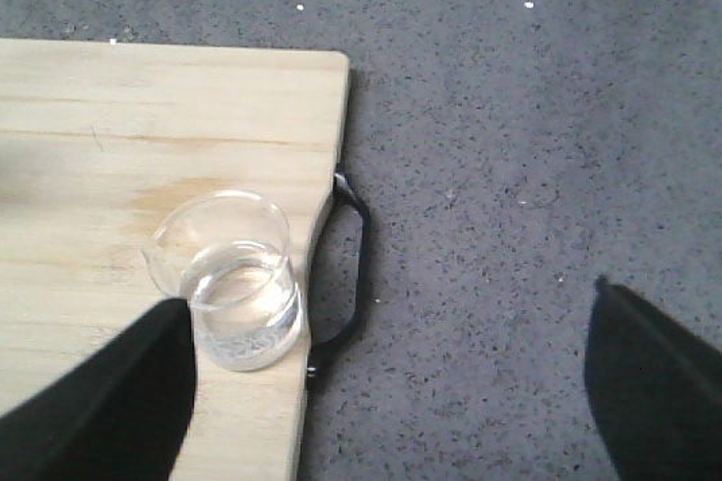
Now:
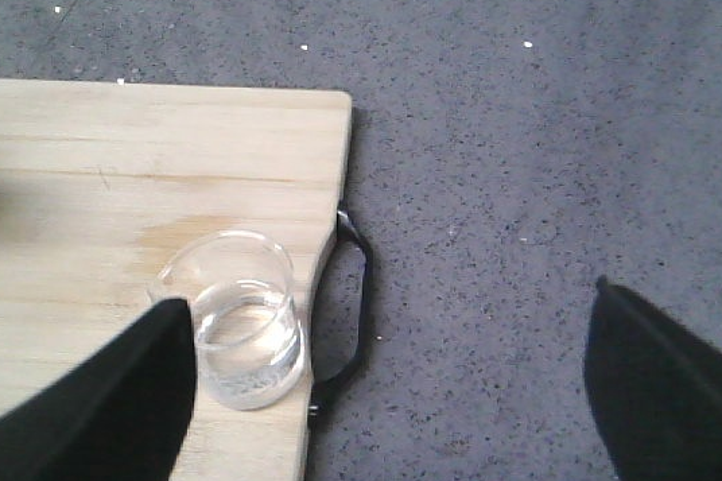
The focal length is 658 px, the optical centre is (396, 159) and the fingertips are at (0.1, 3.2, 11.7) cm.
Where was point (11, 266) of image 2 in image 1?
[4, 229]
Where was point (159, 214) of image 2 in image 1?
[154, 176]
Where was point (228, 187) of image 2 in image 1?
[224, 149]
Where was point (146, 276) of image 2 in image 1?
[140, 238]
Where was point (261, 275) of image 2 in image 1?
[258, 237]
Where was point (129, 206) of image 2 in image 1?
[123, 168]
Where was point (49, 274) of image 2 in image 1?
[42, 236]
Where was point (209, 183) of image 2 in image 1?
[204, 145]
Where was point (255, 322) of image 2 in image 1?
[251, 284]
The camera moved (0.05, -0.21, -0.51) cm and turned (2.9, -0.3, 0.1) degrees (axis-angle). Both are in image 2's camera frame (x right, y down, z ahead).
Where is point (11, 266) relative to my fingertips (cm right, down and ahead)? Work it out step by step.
In image 1: (4, 229)
Lens distortion: small
With the camera's turn undone = (4, 229) rotated by (-2.9, 0.3, -0.1) degrees = (6, 263)
Parallax in x = 6 − 11 = -5 px, too small to triangulate
Depth by eye ≈ 31.4 cm
Right of the camera ≈ -18.2 cm
Down from the camera ≈ 5.0 cm
From the fingertips = (right, down, depth) − fingertips = (-18.2, 5.0, 31.4) − (0.1, 3.2, 11.7) = (-18.3, 1.8, 19.7) cm
Between the fingers? no
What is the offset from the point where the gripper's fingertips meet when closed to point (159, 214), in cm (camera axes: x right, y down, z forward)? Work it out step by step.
In image 1: (154, 176)
Lens distortion: small
With the camera's turn undone = (154, 176) rotated by (-2.9, 0.3, -0.1) degrees = (157, 210)
Parallax in y = 210 − 214 = -4 px, too small to triangulate
Depth by eye ≈ 33.4 cm
Right of the camera = (x − centre x) × depth / focal length = (159 − 396) × 33.4 / 658 = -12.0 cm
Down from the camera = (y − centre y) × depth / focal length = (214 − 159) × 33.4 / 658 = 2.8 cm
From the fingertips = (right, down, depth) − fingertips = (-12.0, 2.8, 33.4) − (0.1, 3.2, 11.7) = (-12.1, -0.4, 21.7) cm
Between the fingers? no
